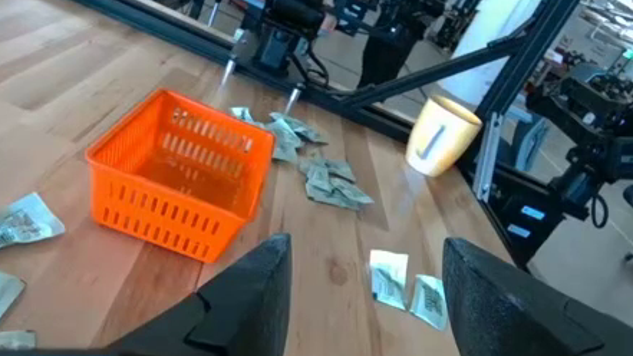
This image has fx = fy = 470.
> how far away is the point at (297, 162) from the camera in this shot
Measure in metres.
Roughly 0.543 m from the viewpoint.
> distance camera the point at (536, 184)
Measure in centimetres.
81.7 cm or so.
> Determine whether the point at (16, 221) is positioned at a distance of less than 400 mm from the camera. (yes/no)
yes
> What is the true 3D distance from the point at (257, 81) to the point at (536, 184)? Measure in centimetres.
About 51.9 cm.
